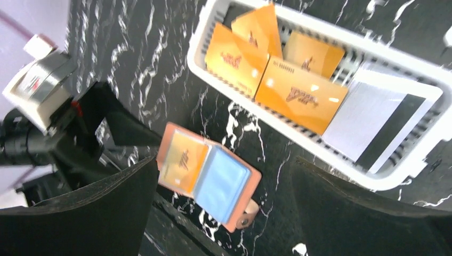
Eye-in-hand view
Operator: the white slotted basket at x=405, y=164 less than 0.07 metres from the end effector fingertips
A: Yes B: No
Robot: B: No
